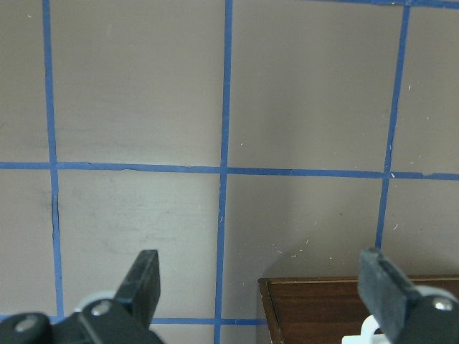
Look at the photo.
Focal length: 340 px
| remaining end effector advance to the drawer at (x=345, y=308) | 23 centimetres |
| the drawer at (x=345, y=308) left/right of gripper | Right |
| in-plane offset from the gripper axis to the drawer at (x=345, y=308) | Right: 12 centimetres; down: 19 centimetres |
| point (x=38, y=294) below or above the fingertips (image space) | Below |
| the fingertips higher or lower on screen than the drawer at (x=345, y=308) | Higher |
